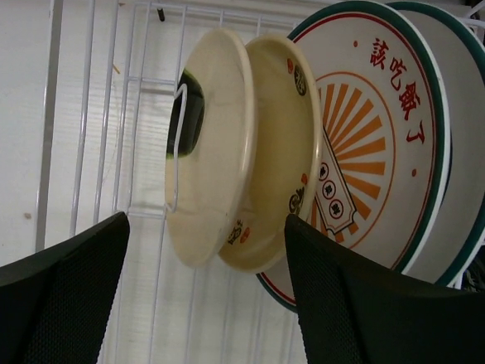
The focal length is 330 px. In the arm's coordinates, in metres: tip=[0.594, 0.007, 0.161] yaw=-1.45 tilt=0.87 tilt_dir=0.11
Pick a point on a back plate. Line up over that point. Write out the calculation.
Back plate: pixel (460, 105)
Spot straight below the gripper: (211, 200)
Gap right in the image: about 0.102 m
Gap up in the image: about 0.049 m
Image right, in the arm's axes = (cos(yaw), sin(yaw)) = (cos(-1.45), sin(-1.45)) = (0.121, -0.993)
Image up, in the arm's axes = (-sin(yaw), cos(yaw)) = (0.993, 0.121)
Move = gap right * image right + gap up * image up = 0.102 * (0.121, -0.993) + 0.049 * (0.993, 0.121) = (0.061, -0.095) m
New position = tip + move = (0.594, 0.007) + (0.061, -0.095) = (0.655, -0.088) m
Length of the move = sqrt(0.061^2 + (-0.095)^2) = 0.113 m
Lined up already (within 0.02 m)? 0.113 >= 0.02, so no
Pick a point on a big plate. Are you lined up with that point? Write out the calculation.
Big plate: pixel (369, 130)
Spot straight below the gripper: (211, 200)
Gap right in the image: about 0.083 m
Gap up in the image: about 0.045 m
Image right, in the arm's axes = (cos(yaw), sin(yaw)) = (cos(-1.45), sin(-1.45)) = (0.121, -0.993)
Image up, in the arm's axes = (-sin(yaw), cos(yaw)) = (0.993, 0.121)
Move = gap right * image right + gap up * image up = 0.083 * (0.121, -0.993) + 0.045 * (0.993, 0.121) = (0.055, -0.077) m
New position = tip + move = (0.594, 0.007) + (0.055, -0.077) = (0.649, -0.070) m
Length of the move = sqrt(0.055^2 + (-0.077)^2) = 0.095 m
Lined up (within 0.02 m)? 0.095 >= 0.02, so no
